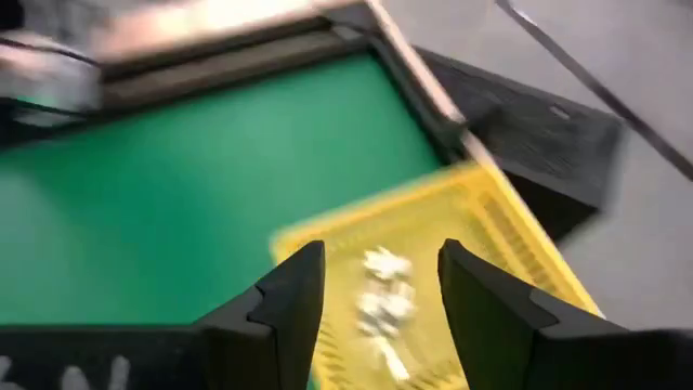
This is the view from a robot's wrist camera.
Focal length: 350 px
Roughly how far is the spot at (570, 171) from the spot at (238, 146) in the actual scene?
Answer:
About 0.540 m.
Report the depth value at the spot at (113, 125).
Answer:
About 0.336 m from the camera.
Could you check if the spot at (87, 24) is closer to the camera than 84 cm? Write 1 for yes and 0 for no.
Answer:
1
